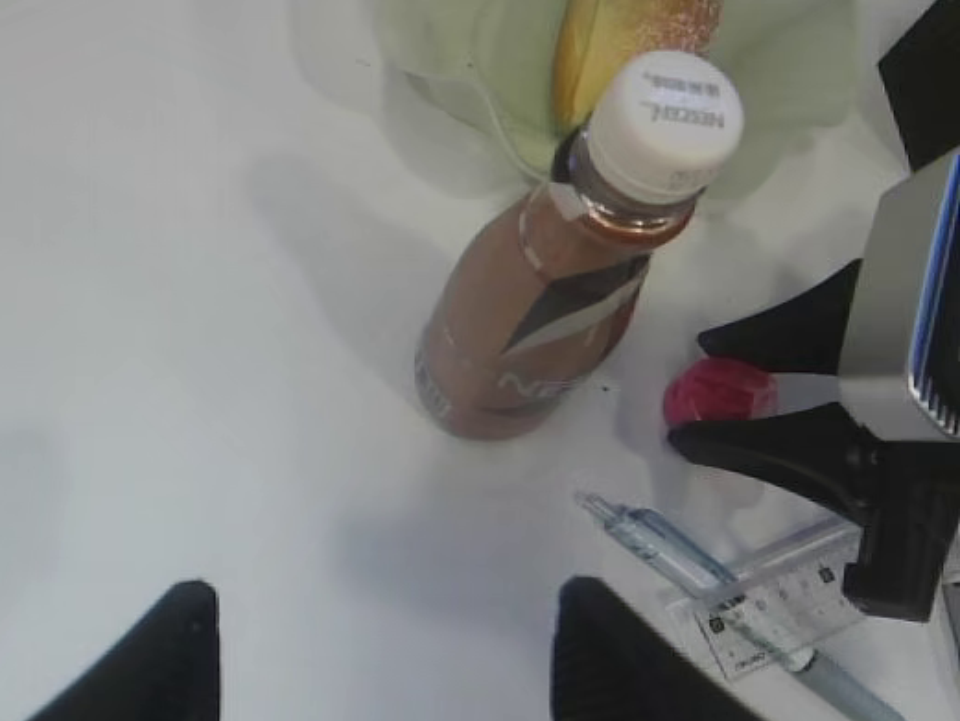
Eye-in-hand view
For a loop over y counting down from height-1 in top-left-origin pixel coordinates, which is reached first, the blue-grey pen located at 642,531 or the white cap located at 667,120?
the blue-grey pen

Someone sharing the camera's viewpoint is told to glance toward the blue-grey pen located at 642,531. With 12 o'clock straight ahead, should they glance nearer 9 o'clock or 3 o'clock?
3 o'clock

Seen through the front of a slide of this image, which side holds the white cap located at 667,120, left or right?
right

